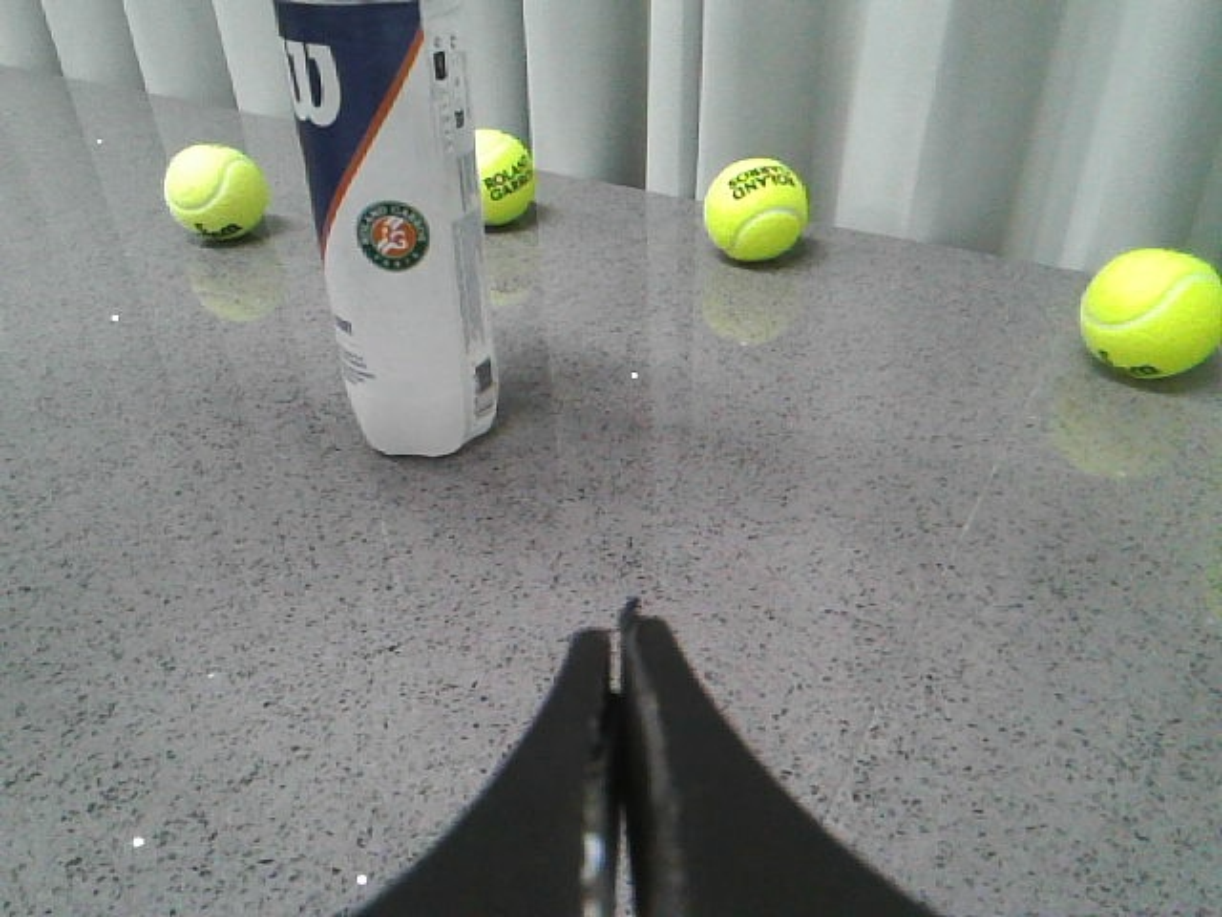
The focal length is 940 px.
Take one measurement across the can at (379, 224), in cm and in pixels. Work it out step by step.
Real span ≈ 6.6 cm
Opposite edges: (317, 233), (478, 211)
Apparent span = √((478 - 317)² + (233 - 211)²) = 162 px
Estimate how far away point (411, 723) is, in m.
0.325
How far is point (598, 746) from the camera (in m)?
0.085
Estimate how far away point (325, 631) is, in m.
0.362
